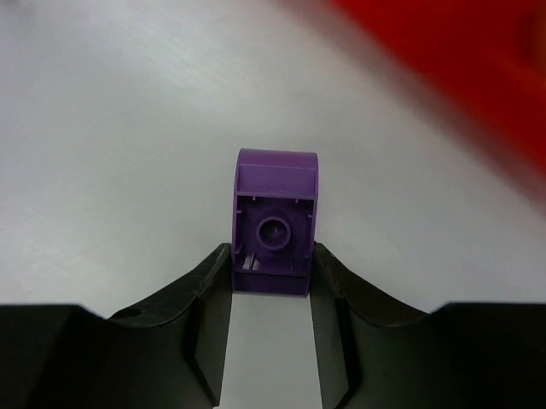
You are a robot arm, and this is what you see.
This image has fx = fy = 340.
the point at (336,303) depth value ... 3.2 inches
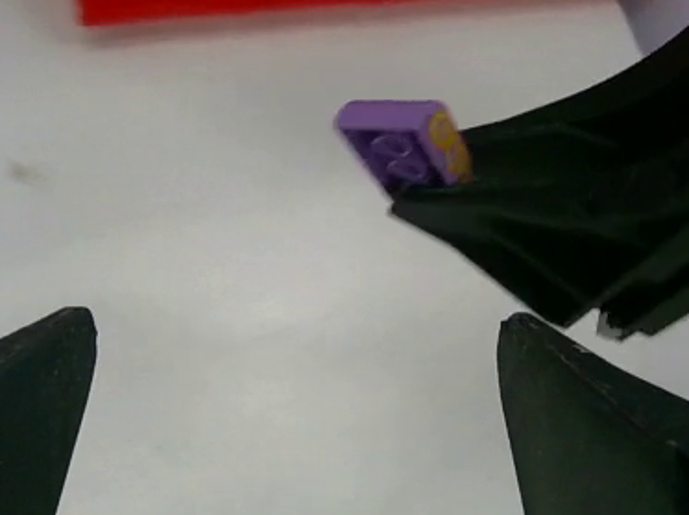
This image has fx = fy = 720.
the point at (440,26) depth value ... 24.0 inches
